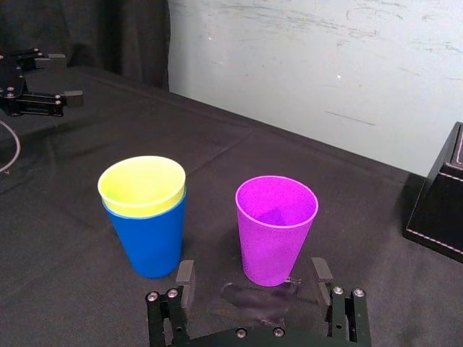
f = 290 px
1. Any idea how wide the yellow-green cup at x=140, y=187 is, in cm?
6.2
